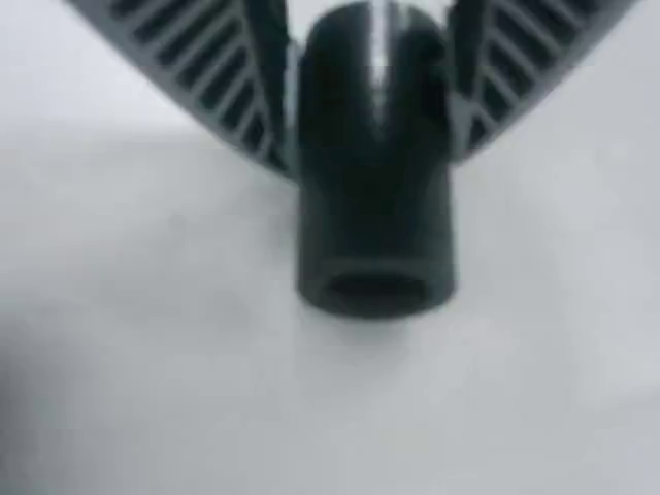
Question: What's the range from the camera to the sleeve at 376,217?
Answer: roughly 11.2 cm

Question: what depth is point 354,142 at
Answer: roughly 11.6 cm

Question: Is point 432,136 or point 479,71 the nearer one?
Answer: point 479,71

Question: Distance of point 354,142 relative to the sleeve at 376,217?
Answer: roughly 2.0 cm

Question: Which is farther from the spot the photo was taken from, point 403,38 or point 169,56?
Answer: point 403,38

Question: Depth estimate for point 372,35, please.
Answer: roughly 12.0 cm

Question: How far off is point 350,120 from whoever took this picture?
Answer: roughly 11.7 cm

